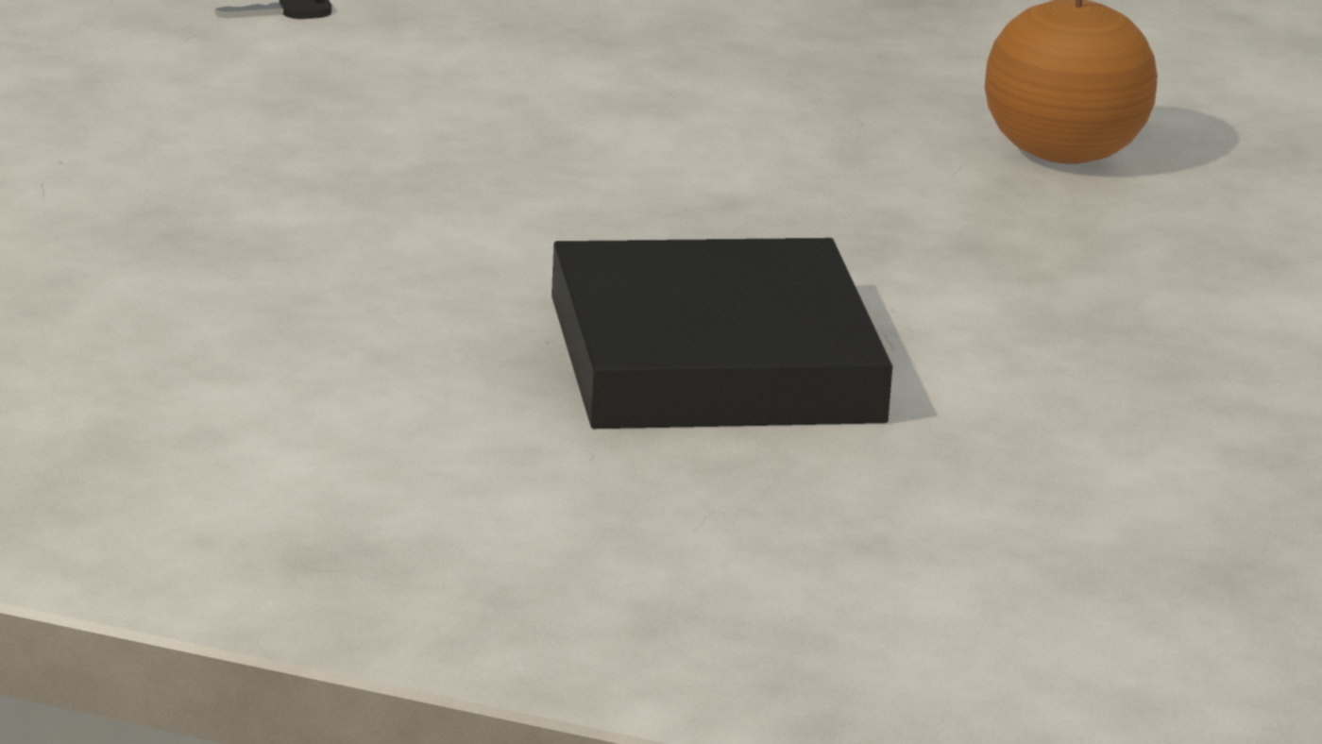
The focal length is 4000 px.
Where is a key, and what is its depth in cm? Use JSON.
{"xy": [280, 8], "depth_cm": 156.9}
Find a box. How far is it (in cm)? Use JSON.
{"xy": [719, 333], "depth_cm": 126.5}
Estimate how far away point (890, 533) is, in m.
1.191
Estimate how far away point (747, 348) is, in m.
1.255
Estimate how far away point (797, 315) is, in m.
1.280
